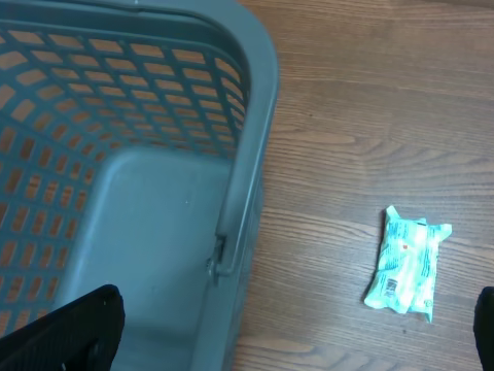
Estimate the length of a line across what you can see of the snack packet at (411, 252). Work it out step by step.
Real size ≈ 11.7 cm
Edges: (397, 311), (419, 220)
Apparent size = √((419 − 397)² + (311 − 220)²) = 94 px
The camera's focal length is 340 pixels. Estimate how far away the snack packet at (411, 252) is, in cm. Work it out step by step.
Depth = focal length × real size ÷ apparent size = 340 × 11.7 ÷ 94 = 42.3 cm
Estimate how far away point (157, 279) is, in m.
0.44
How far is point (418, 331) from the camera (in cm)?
41.1
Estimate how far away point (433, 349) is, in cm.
40.5
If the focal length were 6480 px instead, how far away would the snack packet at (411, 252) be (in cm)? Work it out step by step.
Depth = focal length × real size ÷ apparent size = 6480 × 11.7 ÷ 94 = 806.6 cm
